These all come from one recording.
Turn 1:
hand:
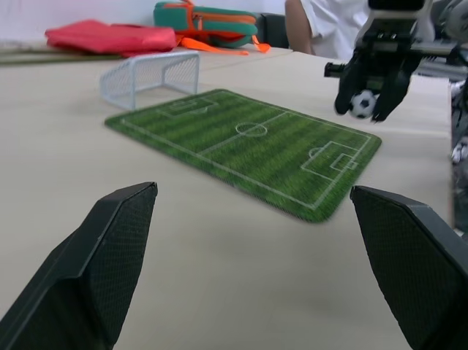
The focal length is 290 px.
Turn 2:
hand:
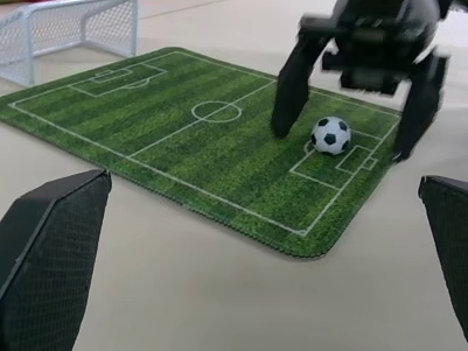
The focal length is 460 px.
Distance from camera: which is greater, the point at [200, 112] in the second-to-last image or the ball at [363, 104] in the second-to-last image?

The point at [200, 112] in the second-to-last image is farther.

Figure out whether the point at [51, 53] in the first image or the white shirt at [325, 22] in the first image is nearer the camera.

The point at [51, 53] in the first image is closest.

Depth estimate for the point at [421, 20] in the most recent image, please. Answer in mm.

About 265 millimetres from the camera.

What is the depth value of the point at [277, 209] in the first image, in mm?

Roughly 186 millimetres.

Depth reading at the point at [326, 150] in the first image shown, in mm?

About 271 millimetres from the camera.

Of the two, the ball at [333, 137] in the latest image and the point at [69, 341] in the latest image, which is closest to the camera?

The point at [69, 341] in the latest image is nearer the lens.

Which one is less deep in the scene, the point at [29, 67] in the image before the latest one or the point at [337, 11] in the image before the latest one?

That would be the point at [29, 67] in the image before the latest one.

